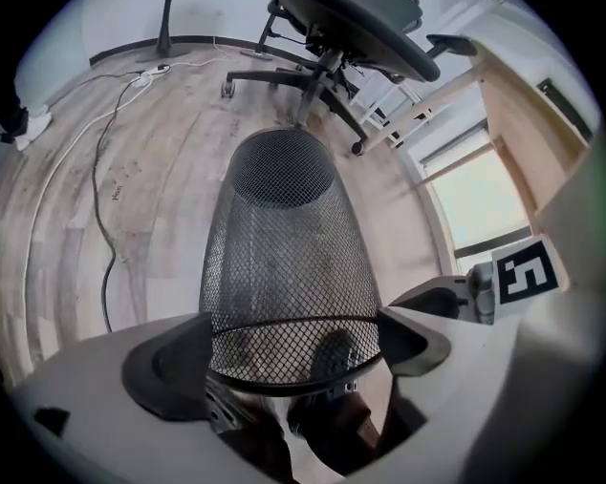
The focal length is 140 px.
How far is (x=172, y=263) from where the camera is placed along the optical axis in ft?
0.675

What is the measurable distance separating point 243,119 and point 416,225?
3.253ft

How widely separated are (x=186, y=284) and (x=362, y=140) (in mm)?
818

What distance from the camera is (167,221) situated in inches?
8.54

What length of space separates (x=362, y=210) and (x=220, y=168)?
46.6 centimetres

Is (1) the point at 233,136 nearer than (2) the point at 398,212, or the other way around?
(1) the point at 233,136

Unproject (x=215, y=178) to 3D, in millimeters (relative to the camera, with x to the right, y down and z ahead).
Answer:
(-200, -145, 285)

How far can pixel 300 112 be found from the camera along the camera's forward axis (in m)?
0.354

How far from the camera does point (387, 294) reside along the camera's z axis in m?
0.437

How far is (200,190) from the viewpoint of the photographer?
26.3 cm

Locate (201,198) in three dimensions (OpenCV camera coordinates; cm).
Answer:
(-21.5, -9.3, 26.0)

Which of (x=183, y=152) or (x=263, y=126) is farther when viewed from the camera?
(x=263, y=126)

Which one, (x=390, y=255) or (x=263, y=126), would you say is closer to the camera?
(x=263, y=126)

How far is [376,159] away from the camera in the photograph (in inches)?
28.64

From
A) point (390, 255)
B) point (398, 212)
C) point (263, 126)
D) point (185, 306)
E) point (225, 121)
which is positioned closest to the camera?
point (185, 306)

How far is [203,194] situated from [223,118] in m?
0.304

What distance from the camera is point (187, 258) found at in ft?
0.727

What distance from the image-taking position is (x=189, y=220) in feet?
0.784

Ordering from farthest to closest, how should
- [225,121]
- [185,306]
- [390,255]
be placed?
1. [390,255]
2. [225,121]
3. [185,306]

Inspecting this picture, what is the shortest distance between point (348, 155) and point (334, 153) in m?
0.099

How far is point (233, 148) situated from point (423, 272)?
3.212ft

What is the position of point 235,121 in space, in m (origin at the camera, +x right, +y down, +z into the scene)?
(-0.216, -0.389, 0.358)

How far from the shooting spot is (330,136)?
0.569 meters
